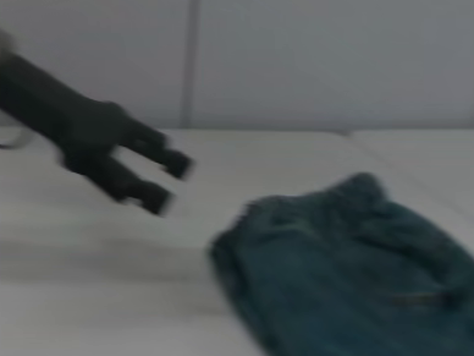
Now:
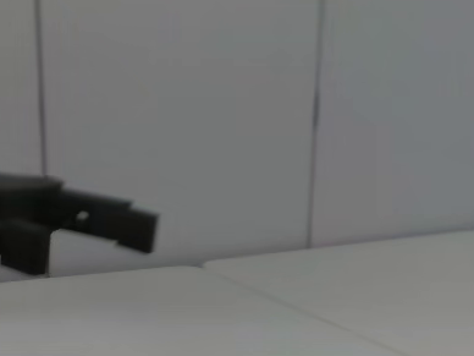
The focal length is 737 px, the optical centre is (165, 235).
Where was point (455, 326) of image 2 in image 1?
out of view
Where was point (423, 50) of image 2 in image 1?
out of view
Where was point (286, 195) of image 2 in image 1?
[461, 66]
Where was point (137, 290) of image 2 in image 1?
[275, 154]
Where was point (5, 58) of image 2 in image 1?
out of view
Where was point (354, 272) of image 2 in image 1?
out of view
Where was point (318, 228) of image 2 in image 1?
out of view
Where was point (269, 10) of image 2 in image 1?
out of view
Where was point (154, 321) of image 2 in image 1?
[285, 192]
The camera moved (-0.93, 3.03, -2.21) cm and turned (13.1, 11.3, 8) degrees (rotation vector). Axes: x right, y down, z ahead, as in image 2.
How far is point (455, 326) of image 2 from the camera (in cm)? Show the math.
Match in image 1: out of view, so can't triangulate
Estimated depth ≈ 71.3 cm
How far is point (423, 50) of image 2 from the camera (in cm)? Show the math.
Match in image 1: out of view, so can't triangulate
Estimated depth ≈ 98.8 cm
